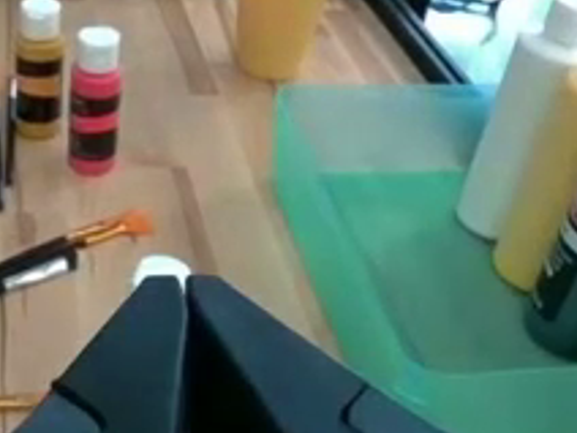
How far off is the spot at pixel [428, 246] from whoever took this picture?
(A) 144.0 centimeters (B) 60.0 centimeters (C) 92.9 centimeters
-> (B) 60.0 centimeters
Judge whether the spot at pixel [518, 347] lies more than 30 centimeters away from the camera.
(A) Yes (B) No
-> (A) Yes
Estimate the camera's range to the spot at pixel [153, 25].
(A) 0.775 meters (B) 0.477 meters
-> (A) 0.775 meters
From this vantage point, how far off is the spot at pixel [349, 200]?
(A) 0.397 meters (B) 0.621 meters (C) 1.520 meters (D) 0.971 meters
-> (B) 0.621 meters
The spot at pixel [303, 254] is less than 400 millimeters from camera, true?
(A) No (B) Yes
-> (A) No
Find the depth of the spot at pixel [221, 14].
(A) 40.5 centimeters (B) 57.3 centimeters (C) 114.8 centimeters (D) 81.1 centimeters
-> (D) 81.1 centimeters
